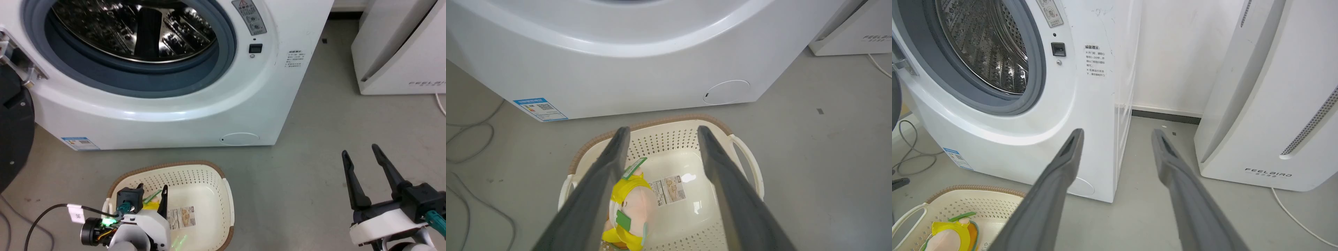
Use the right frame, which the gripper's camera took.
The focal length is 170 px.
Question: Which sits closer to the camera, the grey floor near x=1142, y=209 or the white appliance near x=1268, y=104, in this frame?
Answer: white appliance

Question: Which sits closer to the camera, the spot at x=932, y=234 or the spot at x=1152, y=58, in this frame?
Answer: spot at x=932, y=234

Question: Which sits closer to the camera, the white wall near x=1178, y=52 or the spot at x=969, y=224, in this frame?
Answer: spot at x=969, y=224

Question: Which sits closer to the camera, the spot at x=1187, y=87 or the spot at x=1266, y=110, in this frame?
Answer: spot at x=1266, y=110

